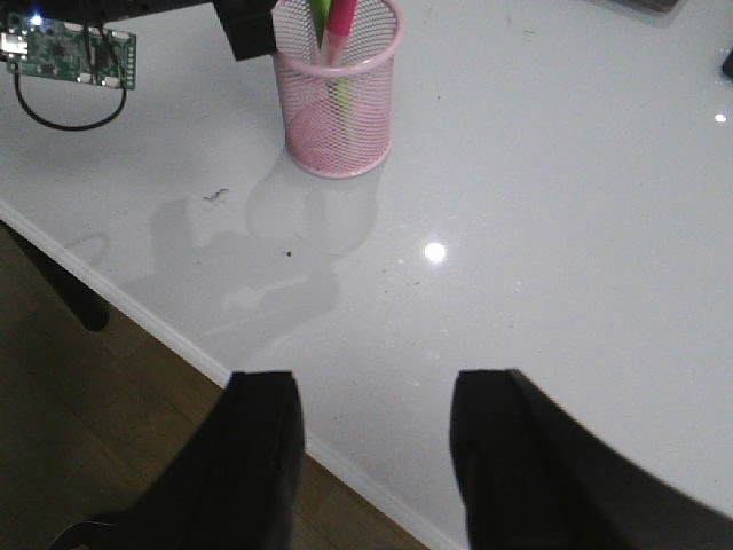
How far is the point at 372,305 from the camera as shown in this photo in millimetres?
359

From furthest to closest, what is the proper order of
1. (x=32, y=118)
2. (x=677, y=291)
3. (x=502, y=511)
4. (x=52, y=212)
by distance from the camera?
(x=32, y=118)
(x=52, y=212)
(x=677, y=291)
(x=502, y=511)

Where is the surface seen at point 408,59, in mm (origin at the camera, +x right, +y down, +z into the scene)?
(39, -173, 484)

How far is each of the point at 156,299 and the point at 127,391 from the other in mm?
847

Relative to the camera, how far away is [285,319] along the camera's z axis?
13.95 inches

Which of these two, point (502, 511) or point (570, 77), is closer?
point (502, 511)

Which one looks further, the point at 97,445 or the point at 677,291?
the point at 97,445

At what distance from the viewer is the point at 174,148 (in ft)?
1.414

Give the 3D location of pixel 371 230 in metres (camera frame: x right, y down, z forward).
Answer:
(0.006, -0.021, 0.389)

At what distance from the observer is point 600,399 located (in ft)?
1.070

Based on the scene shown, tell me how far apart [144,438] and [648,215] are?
0.971m

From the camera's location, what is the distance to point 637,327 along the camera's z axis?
350 millimetres

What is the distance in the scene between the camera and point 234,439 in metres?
0.089

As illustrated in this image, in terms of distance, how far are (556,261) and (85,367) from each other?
104.5 centimetres

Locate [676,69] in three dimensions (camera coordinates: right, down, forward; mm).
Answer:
(261, -160, 474)

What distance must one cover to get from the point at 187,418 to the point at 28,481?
29.1 cm

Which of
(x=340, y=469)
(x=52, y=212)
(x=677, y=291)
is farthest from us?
(x=52, y=212)

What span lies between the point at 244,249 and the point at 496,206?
178 mm

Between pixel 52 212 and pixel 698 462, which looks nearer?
pixel 698 462

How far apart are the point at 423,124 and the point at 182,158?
0.186m

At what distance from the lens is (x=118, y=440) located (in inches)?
41.71

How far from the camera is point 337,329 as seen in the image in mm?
350

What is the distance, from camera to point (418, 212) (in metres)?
0.397
